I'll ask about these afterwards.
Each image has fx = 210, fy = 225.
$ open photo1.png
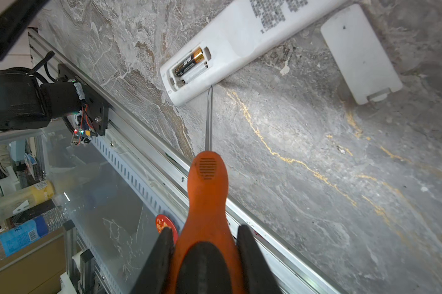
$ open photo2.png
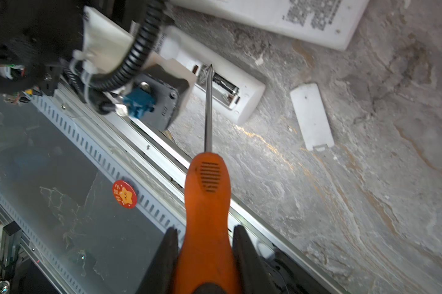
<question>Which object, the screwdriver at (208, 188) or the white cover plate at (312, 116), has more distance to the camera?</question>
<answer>The white cover plate, by depth.</answer>
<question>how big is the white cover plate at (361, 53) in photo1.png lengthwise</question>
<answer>around 62 millimetres</answer>
